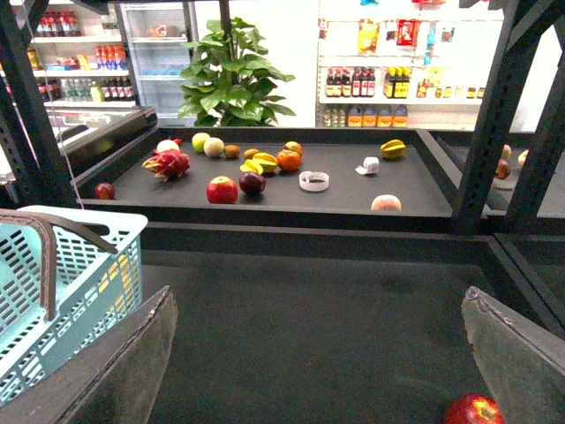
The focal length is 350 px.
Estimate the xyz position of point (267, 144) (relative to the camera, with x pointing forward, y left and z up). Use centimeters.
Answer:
(149.4, 6.3, 30.5)

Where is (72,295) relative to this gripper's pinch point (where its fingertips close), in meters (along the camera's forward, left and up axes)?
(0.329, 0.266, -0.075)

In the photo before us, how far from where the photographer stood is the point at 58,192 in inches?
35.55

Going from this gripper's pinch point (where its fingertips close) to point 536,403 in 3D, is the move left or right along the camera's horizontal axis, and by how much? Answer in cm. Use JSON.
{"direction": "right", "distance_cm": 4.6}

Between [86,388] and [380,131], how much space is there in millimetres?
1516

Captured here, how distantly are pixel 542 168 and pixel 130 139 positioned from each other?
134.8 centimetres

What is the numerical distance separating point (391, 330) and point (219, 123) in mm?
1840

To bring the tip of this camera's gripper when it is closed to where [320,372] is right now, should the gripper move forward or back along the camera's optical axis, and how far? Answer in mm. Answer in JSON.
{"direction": "forward", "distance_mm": 472}

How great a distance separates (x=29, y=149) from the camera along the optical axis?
84.5cm

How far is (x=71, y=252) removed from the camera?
62.5 centimetres

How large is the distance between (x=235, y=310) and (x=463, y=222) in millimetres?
544

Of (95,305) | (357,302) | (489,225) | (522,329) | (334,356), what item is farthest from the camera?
(489,225)

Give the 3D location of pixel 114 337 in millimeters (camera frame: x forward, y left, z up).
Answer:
(76, 37, -26)

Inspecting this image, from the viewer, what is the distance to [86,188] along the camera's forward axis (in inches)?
41.88

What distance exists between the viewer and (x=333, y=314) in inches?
26.61

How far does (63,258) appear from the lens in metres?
0.638

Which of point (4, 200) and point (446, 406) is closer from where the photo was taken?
point (446, 406)

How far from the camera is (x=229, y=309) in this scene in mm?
693

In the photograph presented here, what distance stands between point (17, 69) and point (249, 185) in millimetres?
620

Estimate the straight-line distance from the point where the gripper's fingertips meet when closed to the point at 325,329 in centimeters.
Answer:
58.0

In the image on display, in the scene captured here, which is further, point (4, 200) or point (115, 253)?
point (4, 200)

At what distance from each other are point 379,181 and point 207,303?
2.378ft

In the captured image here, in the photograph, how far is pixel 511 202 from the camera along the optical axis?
0.813 m

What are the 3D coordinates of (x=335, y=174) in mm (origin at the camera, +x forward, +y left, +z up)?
(1224, -184, 145)

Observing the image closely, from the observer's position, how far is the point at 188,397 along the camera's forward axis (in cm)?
53.8

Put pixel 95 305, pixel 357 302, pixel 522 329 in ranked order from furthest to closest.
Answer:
1. pixel 357 302
2. pixel 95 305
3. pixel 522 329

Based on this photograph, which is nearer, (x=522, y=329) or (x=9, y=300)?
(x=522, y=329)
